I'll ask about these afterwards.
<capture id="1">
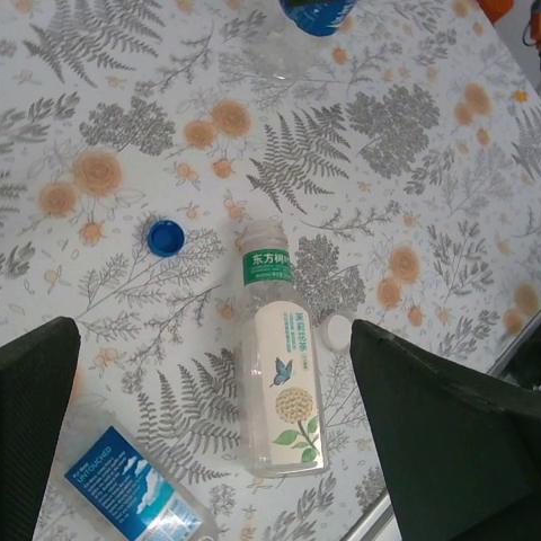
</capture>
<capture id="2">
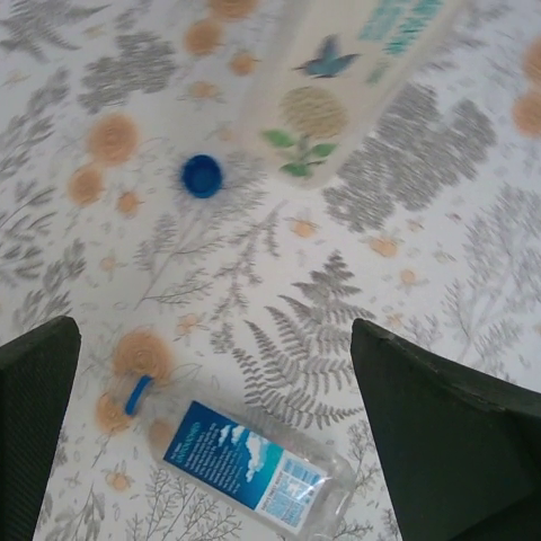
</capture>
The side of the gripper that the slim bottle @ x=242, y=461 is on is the right.
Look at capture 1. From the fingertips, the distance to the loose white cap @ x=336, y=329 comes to 0.294 m.
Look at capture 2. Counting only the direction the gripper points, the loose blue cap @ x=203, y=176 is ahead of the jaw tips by 0.182 m.
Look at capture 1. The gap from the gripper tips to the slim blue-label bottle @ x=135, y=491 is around 0.185 m.
